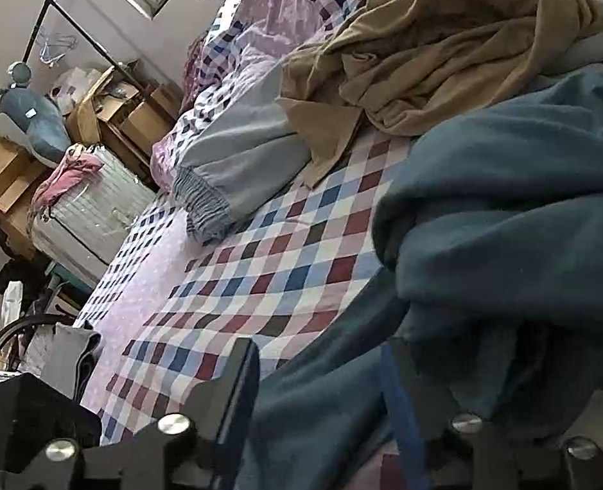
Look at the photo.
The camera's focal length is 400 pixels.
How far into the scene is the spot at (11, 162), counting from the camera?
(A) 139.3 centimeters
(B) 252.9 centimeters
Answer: (A) 139.3 centimeters
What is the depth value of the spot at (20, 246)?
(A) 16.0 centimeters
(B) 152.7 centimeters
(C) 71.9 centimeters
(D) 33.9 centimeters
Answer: (B) 152.7 centimeters
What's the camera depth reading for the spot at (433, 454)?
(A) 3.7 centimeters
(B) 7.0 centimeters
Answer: (B) 7.0 centimeters
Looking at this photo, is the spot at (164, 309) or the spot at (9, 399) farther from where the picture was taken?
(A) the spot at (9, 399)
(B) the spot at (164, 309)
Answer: (B) the spot at (164, 309)
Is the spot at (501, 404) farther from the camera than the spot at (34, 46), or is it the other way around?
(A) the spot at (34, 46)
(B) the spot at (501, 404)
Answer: (A) the spot at (34, 46)
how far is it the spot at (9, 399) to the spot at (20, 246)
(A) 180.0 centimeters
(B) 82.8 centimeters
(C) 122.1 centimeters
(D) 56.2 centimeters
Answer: (A) 180.0 centimeters
